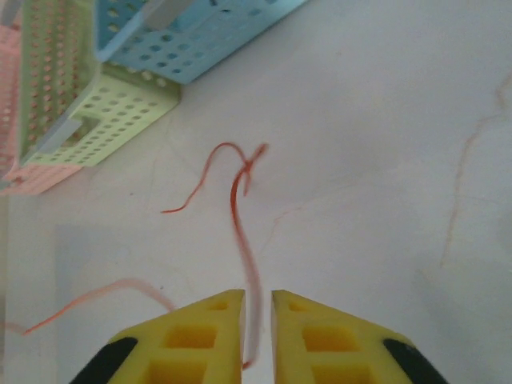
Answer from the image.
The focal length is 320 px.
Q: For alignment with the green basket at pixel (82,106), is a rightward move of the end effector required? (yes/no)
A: No
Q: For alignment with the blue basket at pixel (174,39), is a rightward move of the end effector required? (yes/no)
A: No
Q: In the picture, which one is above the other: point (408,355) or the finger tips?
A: The finger tips
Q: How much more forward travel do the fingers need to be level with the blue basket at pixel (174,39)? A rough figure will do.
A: Around 18 centimeters
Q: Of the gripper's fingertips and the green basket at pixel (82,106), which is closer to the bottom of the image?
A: The gripper's fingertips
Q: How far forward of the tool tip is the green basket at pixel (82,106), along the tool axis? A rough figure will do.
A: Around 20 centimeters
